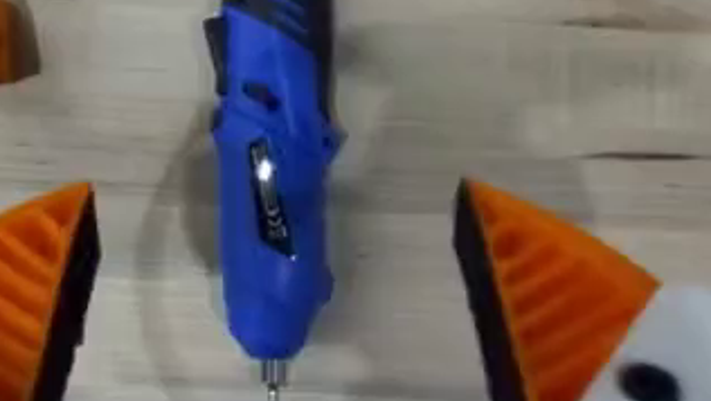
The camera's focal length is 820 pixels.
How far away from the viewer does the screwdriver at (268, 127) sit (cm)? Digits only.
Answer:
34.2
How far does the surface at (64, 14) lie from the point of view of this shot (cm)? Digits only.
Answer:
36.8
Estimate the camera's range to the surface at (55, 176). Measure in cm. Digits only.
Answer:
37.6
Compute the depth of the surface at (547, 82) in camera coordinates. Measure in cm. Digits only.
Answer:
39.3
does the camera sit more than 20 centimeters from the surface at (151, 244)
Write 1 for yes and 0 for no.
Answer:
1
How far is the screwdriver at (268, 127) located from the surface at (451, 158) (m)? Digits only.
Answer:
0.095
